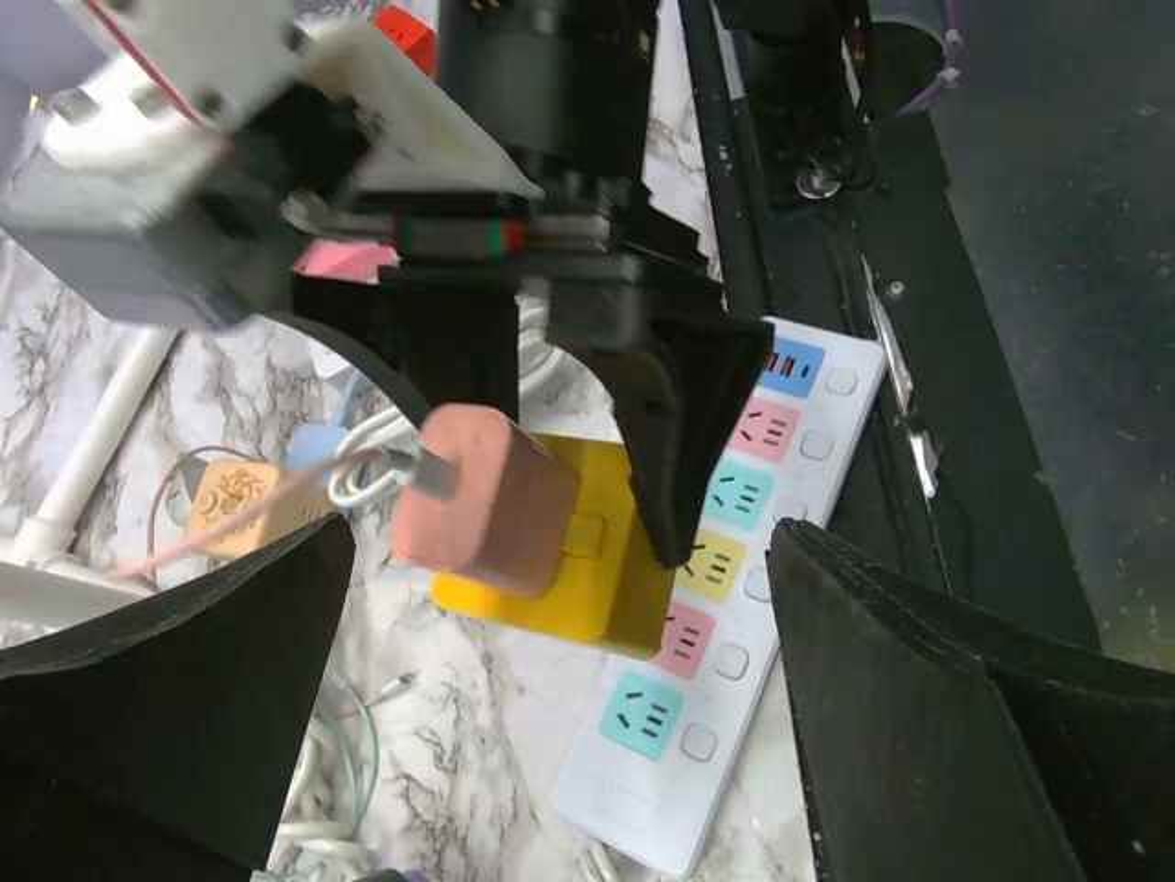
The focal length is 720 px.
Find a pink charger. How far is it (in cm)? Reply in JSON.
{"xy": [496, 533], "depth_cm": 17.4}
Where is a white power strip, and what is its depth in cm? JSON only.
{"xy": [654, 748], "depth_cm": 35.4}
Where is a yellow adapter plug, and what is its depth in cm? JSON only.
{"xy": [606, 601], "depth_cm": 20.0}
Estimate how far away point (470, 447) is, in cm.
17.8
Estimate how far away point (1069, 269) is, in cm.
42.4
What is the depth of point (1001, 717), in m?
0.067
